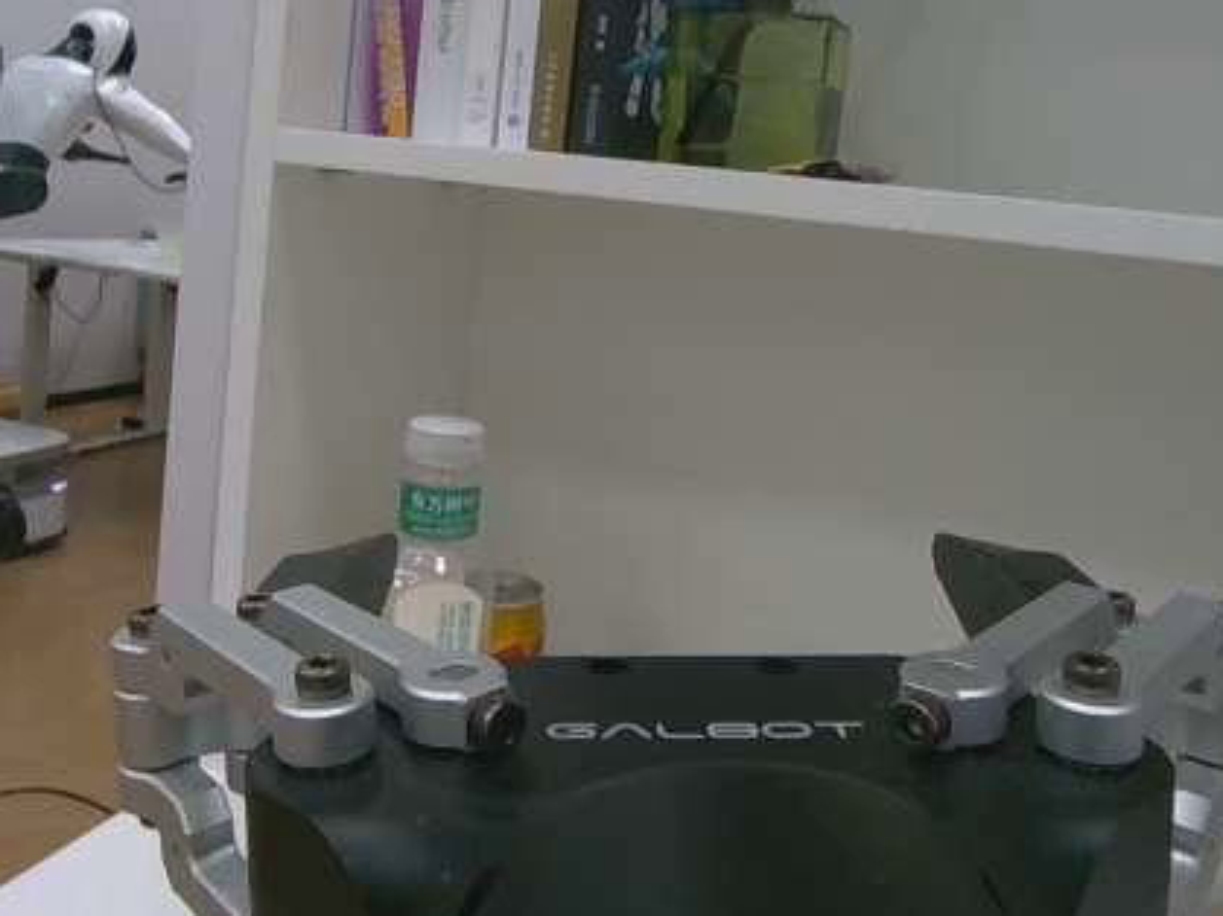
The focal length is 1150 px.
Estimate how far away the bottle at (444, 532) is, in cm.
61.1
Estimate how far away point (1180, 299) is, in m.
0.657
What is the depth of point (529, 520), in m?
0.807
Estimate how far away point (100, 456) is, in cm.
388.3
